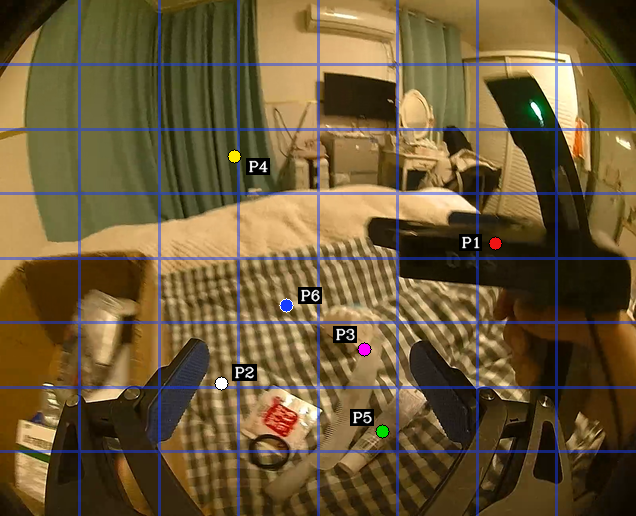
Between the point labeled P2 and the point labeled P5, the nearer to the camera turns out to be the point labeled P5.
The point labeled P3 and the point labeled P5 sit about 9.8 cm from each other.
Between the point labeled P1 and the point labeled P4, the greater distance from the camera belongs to the point labeled P4.
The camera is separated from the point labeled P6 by 33.4 cm.
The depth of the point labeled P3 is 25.9 cm.
